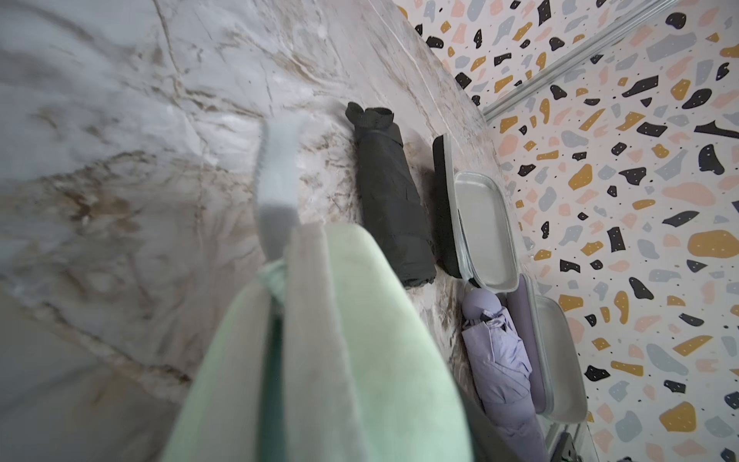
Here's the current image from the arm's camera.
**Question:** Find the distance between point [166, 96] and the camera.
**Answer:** About 5.4in.

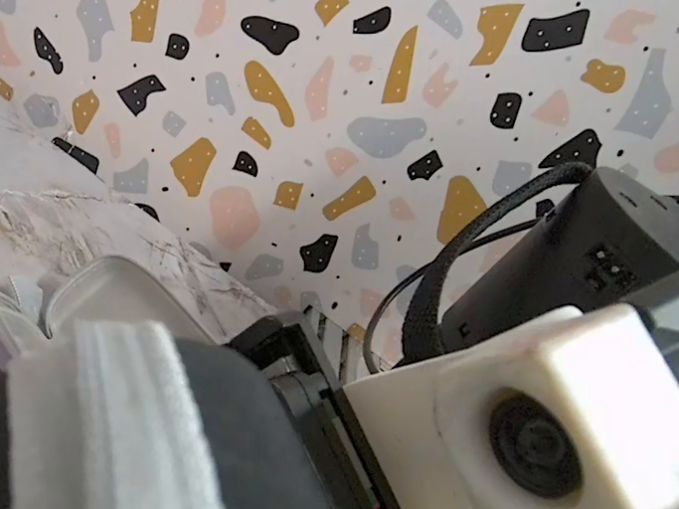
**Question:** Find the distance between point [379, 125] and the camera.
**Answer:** About 27.1in.

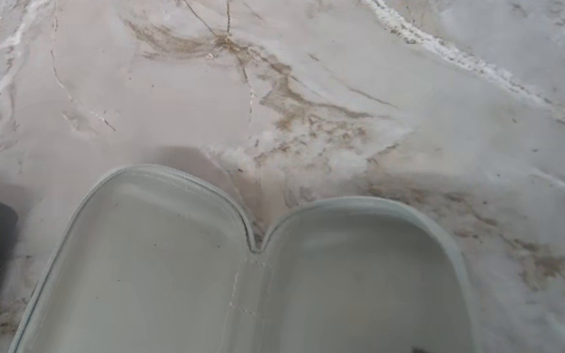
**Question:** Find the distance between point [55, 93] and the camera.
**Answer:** About 11.4in.

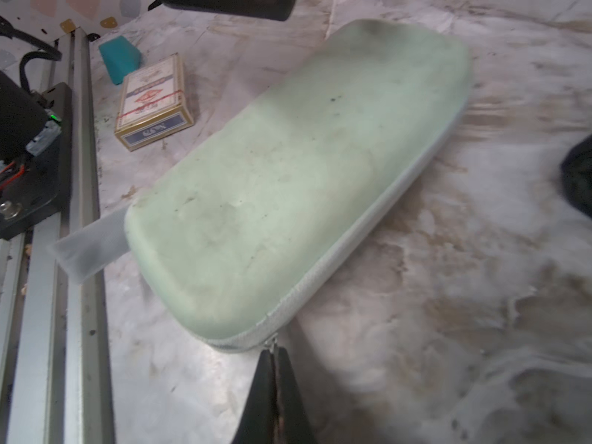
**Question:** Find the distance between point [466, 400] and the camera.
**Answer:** About 3.7in.

